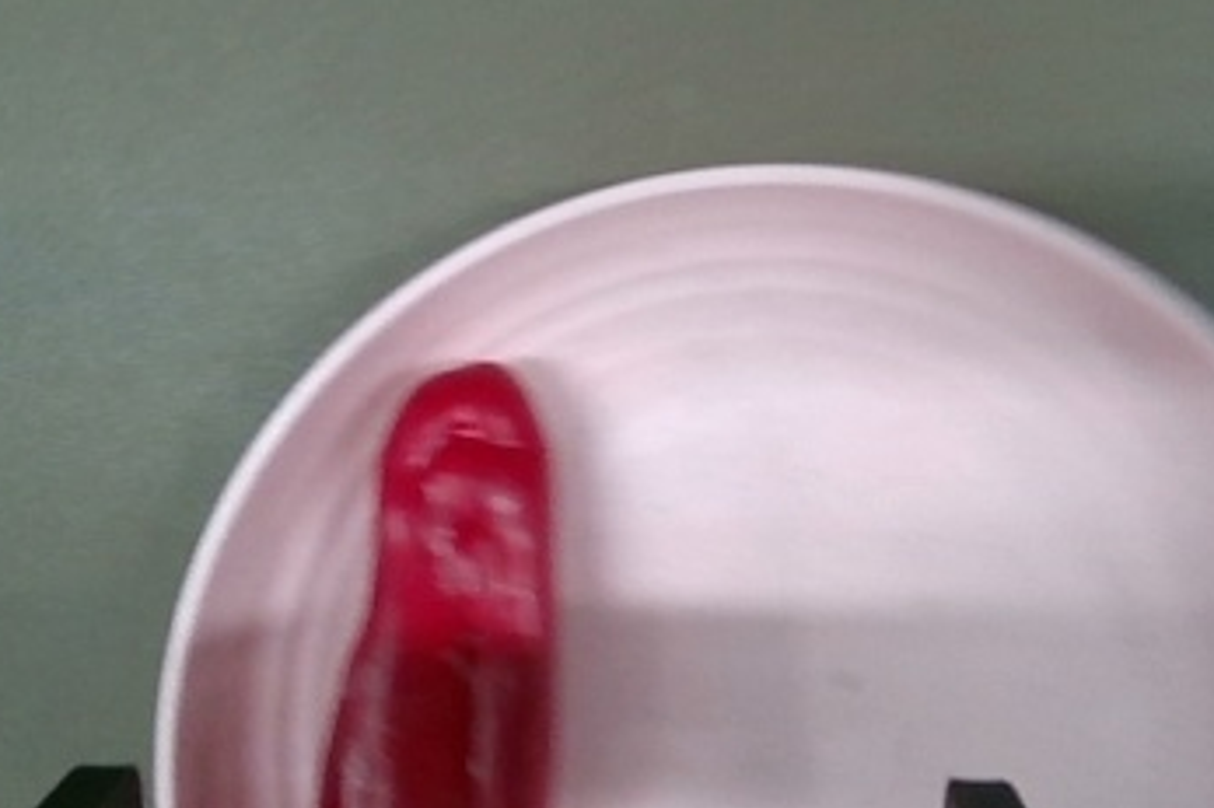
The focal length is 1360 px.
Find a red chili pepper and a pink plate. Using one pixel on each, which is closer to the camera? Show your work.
Red chili pepper: at (435, 767), depth ≈ 20.8 cm
Pink plate: at (935, 501), depth ≈ 22.9 cm
Comparison: 20.8 < 22.9
Closer to the camera: red chili pepper
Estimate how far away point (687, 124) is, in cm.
23.5
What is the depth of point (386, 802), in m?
0.21
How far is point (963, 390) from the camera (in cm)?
22.6
